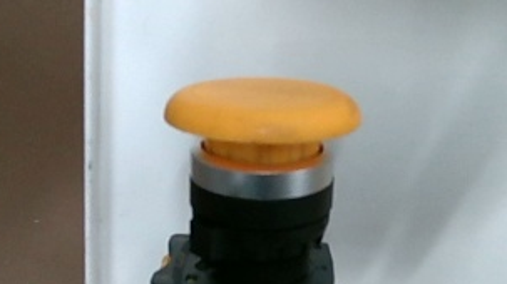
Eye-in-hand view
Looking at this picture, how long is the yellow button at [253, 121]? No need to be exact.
Approximately 39 millimetres
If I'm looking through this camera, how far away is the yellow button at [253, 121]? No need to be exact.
Approximately 126 millimetres
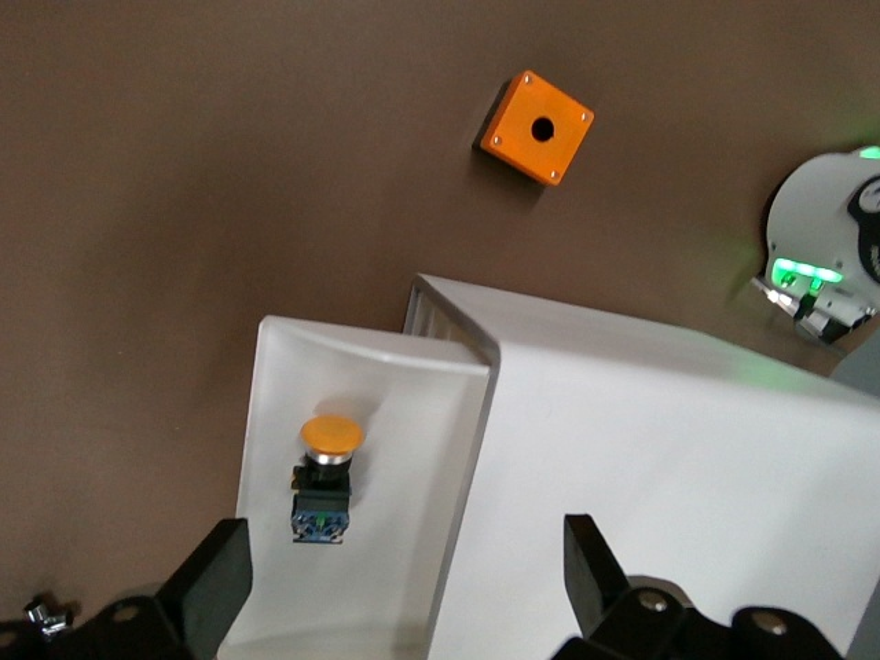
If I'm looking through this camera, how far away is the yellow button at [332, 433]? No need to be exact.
Approximately 328 millimetres
